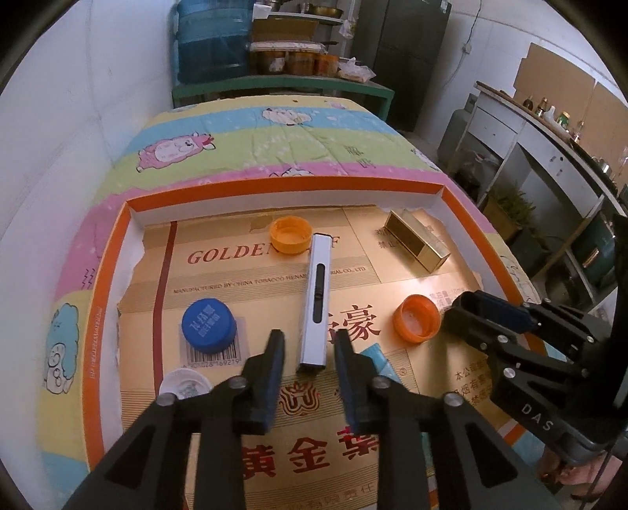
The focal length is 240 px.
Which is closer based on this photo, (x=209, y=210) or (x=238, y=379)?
(x=238, y=379)

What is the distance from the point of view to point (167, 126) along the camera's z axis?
0.318 m

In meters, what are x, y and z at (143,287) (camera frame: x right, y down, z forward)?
(-0.114, 0.009, 0.136)

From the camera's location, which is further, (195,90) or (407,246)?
(195,90)

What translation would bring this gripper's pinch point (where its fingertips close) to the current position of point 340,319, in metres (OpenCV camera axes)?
(0.018, -0.008, 0.011)

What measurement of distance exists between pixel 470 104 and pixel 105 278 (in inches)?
73.86

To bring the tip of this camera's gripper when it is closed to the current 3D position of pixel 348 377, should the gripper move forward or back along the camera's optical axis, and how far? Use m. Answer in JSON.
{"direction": "back", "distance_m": 0.045}

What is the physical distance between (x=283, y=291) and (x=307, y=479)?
0.112 m

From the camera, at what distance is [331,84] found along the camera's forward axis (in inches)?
25.59

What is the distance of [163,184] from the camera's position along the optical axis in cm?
21.1

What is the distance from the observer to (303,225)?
17.4 centimetres

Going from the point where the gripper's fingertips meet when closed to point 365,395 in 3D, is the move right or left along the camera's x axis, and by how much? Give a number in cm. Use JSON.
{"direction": "right", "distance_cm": 1.9}

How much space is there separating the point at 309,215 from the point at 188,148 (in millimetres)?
211

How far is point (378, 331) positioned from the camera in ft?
0.464

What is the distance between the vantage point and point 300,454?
9.8 centimetres

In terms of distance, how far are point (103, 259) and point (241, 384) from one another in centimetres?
12.4

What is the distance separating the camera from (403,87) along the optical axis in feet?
4.613

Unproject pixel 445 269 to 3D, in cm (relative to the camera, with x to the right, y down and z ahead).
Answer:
(11.3, -0.4, 18.1)

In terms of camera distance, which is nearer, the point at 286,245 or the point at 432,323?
the point at 432,323

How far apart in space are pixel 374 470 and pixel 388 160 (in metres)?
0.338

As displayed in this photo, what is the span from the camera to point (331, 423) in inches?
4.31

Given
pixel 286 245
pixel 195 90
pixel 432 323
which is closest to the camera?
pixel 432 323

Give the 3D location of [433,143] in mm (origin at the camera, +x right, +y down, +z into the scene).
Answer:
(1096, -1167, 1726)

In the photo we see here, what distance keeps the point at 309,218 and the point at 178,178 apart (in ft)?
0.511

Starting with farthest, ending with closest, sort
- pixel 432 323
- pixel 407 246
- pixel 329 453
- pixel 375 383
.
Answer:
pixel 407 246 > pixel 432 323 > pixel 329 453 > pixel 375 383

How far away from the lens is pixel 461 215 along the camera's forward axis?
196mm

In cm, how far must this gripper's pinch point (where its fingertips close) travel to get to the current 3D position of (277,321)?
2.1
